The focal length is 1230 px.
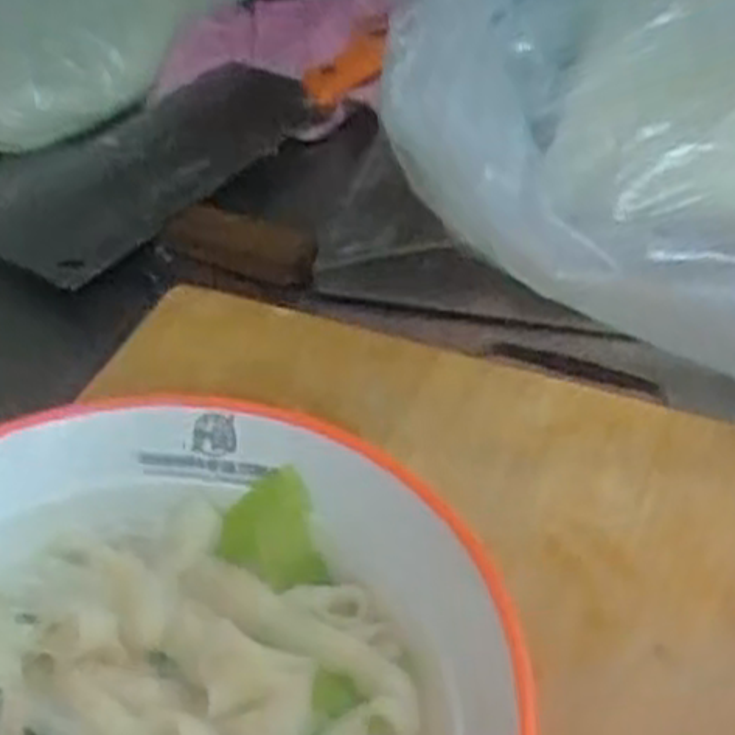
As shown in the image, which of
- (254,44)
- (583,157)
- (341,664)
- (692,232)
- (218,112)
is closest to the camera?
(341,664)

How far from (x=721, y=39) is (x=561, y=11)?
7.8 centimetres

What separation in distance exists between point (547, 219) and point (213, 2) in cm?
35.0

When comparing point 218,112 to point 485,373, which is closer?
point 485,373

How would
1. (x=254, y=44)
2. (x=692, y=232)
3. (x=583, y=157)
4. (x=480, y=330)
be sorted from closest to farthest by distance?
(x=692, y=232), (x=583, y=157), (x=480, y=330), (x=254, y=44)

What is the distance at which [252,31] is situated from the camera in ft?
2.358

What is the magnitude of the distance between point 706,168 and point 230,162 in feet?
0.820

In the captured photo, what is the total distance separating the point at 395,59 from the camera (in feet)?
1.578

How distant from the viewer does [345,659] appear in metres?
0.339

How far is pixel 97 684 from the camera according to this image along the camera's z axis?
32.8 centimetres

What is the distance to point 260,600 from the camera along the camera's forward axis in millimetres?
345

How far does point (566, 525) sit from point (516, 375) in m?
0.072

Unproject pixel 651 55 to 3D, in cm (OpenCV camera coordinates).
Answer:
(12.0, -13.1, 52.8)

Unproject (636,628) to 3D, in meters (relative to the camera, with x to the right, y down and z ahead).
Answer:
(0.090, 0.087, 0.406)

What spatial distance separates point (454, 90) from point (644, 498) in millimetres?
182

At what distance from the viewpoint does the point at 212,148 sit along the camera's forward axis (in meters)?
0.612

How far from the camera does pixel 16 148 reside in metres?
0.675

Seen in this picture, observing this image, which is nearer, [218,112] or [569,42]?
[569,42]

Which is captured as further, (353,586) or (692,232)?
(692,232)

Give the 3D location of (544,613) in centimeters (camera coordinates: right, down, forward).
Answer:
(6.1, 8.4, 41.6)

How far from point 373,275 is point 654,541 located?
0.625 feet

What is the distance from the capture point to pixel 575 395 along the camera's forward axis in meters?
0.474

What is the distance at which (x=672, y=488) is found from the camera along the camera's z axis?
439 millimetres
